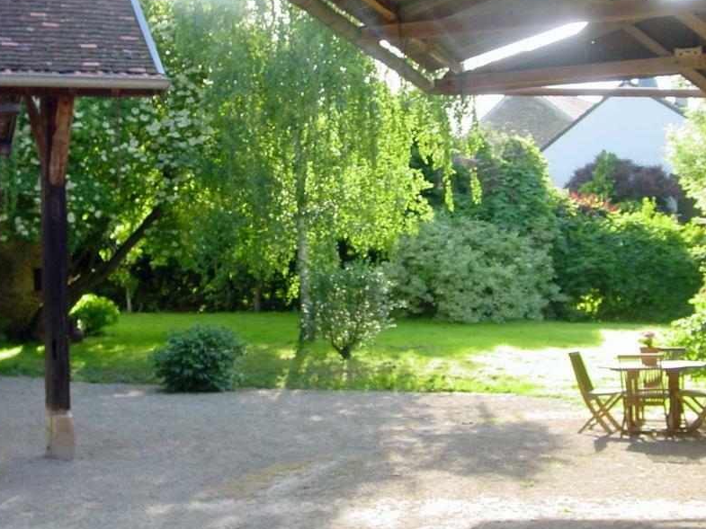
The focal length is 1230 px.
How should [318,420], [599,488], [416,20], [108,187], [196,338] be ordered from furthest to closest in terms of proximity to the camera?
[108,187]
[196,338]
[318,420]
[416,20]
[599,488]

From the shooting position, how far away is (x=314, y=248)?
18.2 metres

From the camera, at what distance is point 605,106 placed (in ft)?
122

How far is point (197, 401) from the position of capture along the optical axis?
14722 millimetres

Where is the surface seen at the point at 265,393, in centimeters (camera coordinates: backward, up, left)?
(-1556, -164, 111)

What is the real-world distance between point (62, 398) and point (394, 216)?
30.3 ft

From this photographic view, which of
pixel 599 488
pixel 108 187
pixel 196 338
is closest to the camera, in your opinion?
pixel 599 488

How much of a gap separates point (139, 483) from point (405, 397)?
625 cm

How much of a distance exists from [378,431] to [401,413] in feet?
4.54

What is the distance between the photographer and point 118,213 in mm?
19535

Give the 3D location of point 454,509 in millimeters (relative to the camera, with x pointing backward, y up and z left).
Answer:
(-8120, -1606, -662)

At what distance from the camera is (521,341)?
21.7 meters

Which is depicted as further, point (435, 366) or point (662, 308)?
point (662, 308)

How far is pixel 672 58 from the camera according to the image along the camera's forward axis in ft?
37.9

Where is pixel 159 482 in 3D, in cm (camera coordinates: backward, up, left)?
(-931, -166, 147)

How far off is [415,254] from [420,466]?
1476 centimetres

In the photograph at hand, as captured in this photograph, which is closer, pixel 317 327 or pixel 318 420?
pixel 318 420

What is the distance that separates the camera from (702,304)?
12.6 m

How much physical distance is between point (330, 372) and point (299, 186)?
2711mm

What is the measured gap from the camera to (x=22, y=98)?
10674 mm

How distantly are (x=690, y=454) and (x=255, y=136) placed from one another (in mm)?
8843

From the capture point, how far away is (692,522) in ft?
24.2

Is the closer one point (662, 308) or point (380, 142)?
point (380, 142)
